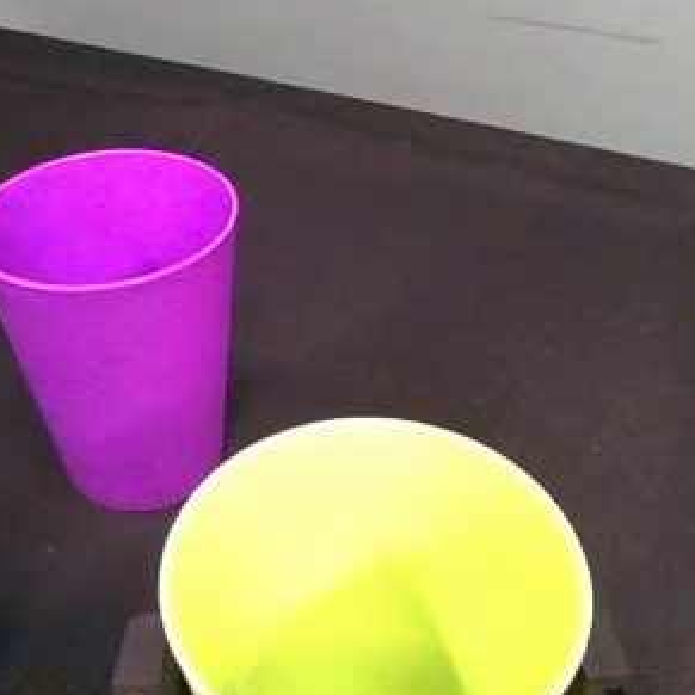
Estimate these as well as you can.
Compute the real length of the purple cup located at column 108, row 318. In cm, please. ~9.4 centimetres
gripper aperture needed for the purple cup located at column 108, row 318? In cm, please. ~5.4 centimetres
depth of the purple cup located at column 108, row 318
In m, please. ~0.204 metres
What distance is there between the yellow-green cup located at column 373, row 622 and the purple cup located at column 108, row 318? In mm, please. ~84 millimetres
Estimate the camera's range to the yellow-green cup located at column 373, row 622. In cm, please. ~17.9 centimetres
